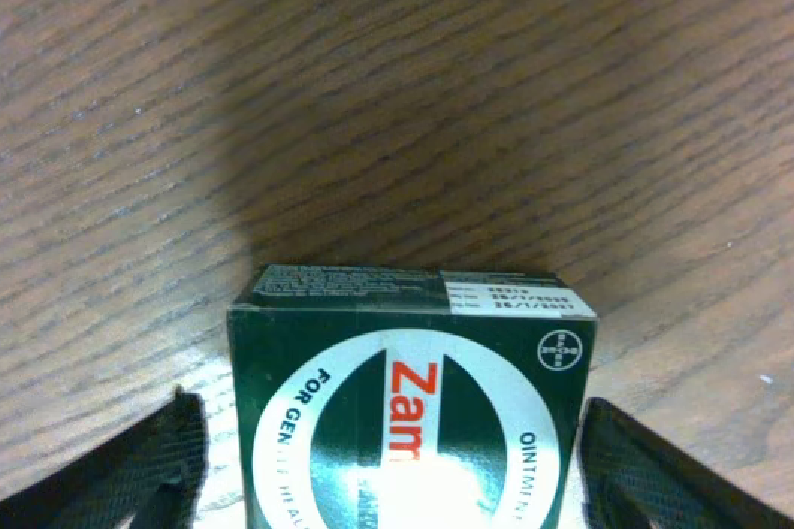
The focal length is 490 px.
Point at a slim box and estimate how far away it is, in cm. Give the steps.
Location: (411, 371)
Opposite edges: (237, 396), (580, 396)
Size in the image = 580 − 237 = 343 px
Actual size ≈ 5.6 cm
Depth = focal length × actual size / size in the image = 490 × 5.6 / 343 = 8.0 cm
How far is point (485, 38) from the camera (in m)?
0.093
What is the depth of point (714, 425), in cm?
11.5
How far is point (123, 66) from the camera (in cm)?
9.4
